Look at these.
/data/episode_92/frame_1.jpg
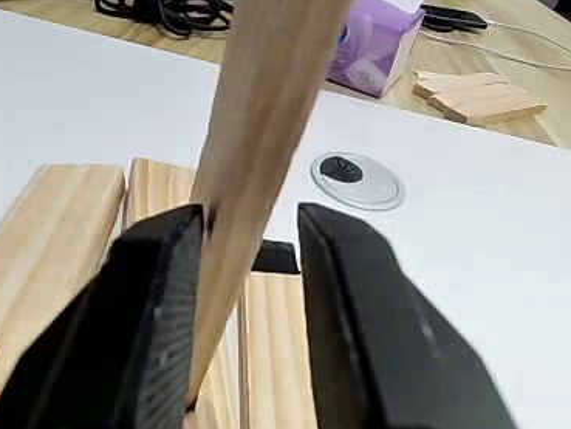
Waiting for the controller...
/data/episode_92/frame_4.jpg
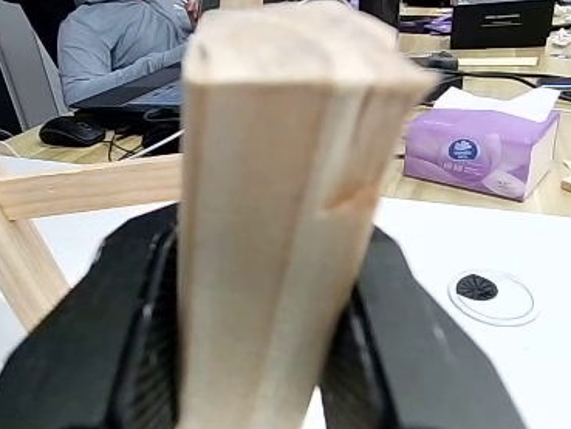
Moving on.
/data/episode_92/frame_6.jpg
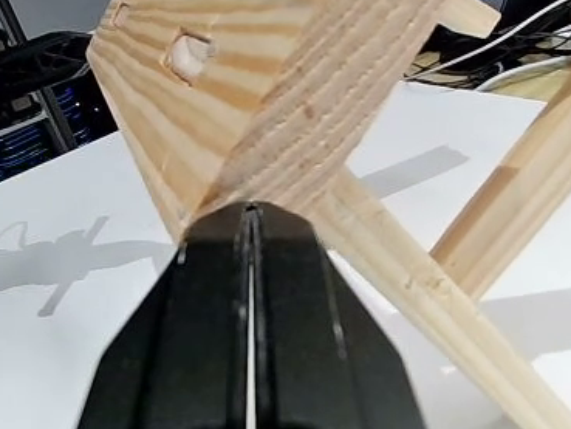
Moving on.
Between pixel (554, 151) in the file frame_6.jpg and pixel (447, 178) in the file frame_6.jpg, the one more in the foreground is pixel (554, 151) in the file frame_6.jpg.
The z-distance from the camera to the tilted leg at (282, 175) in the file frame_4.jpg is 57mm.
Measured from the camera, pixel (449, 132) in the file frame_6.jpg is 499mm away.
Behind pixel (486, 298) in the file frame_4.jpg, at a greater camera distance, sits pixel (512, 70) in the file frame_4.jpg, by 377mm.
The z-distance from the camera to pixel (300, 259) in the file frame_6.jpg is 80mm.
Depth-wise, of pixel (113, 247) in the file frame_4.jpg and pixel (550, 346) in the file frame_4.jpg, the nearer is pixel (113, 247) in the file frame_4.jpg.
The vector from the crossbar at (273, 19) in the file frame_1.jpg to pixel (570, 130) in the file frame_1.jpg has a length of 457mm.
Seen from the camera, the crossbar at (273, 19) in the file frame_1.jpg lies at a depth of 74mm.
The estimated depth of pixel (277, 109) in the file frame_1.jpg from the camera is 81mm.
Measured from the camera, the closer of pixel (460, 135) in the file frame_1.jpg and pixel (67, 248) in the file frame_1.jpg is pixel (67, 248) in the file frame_1.jpg.
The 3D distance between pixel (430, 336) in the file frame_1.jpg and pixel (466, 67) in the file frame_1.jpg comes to 552mm.
